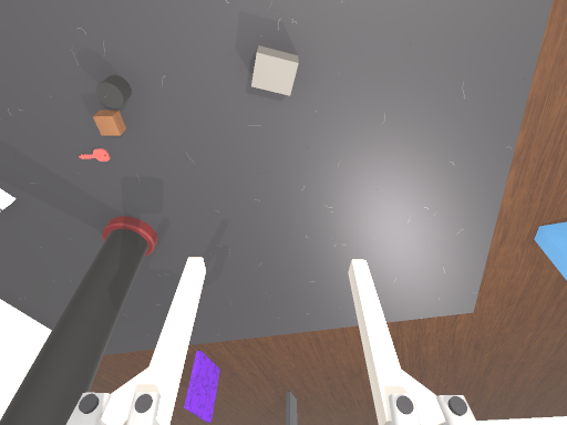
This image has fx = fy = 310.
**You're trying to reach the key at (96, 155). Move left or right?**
left

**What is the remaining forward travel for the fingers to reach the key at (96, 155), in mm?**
307

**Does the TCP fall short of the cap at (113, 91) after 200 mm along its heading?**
yes

